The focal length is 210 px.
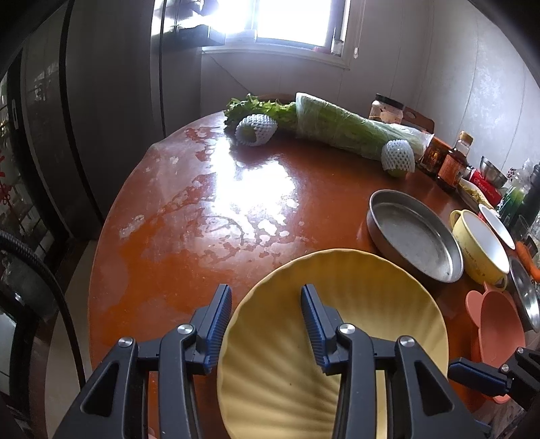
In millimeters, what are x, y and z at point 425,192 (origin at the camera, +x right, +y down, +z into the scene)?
(296, -84, 303)

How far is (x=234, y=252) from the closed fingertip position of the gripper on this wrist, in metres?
0.046

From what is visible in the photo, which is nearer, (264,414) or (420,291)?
(264,414)

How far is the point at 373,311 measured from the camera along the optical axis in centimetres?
12.7

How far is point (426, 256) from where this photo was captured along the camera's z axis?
0.183m

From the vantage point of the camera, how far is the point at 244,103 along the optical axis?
0.305 meters

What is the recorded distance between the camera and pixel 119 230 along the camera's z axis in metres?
0.160

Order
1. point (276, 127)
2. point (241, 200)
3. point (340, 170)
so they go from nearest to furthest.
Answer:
point (241, 200) < point (340, 170) < point (276, 127)

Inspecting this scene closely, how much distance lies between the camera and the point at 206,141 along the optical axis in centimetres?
31.4

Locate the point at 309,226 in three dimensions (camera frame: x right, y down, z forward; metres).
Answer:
(0.039, -0.010, 0.193)

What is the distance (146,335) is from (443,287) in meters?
0.265

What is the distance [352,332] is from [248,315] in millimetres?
53

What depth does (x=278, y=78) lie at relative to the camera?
0.996 meters

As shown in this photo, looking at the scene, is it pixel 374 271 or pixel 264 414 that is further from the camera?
pixel 374 271

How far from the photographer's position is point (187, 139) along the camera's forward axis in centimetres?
31.9

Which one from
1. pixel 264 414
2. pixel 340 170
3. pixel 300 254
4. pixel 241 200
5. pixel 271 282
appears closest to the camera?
pixel 264 414

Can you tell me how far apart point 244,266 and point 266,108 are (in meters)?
0.292

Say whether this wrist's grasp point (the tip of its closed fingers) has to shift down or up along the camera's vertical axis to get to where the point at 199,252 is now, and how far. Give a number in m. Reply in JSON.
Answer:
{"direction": "up", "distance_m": 0.022}

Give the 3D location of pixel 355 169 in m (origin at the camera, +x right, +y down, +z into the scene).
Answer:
(0.142, -0.110, 0.304)

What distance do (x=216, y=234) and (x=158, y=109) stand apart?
0.716 m

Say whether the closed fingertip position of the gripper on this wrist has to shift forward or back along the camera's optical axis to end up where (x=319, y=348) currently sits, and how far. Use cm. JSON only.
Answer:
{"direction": "back", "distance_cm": 5.3}

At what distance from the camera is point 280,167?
0.884ft

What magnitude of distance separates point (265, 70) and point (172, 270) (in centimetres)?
130.4

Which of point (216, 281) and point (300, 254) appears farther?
point (300, 254)

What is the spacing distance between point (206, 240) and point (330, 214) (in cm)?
12.7

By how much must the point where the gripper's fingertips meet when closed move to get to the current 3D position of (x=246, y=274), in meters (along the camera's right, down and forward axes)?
(-0.015, -0.007, 0.019)

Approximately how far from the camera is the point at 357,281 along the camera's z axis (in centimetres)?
13.4
